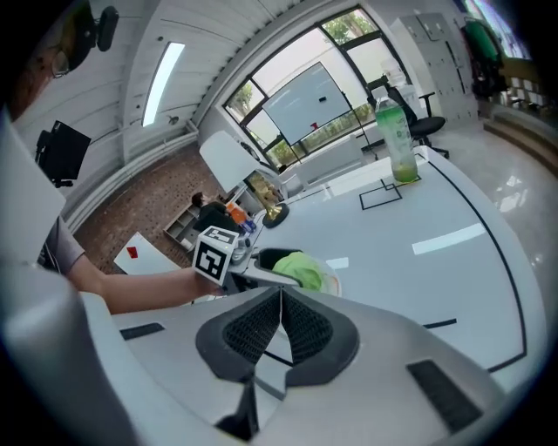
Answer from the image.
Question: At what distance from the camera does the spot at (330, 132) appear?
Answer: 222.4 cm.

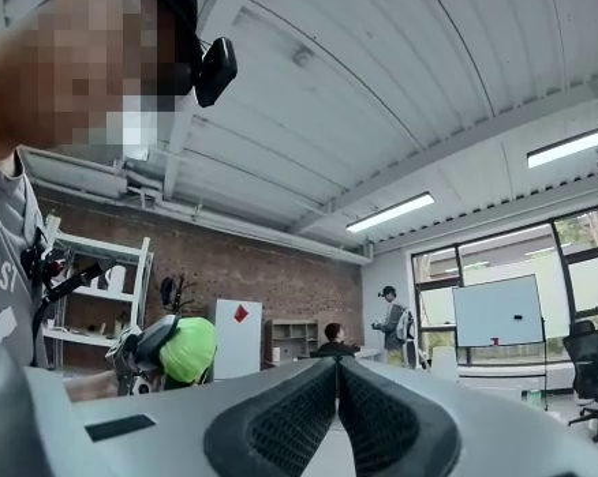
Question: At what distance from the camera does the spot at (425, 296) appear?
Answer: 321.7 cm.

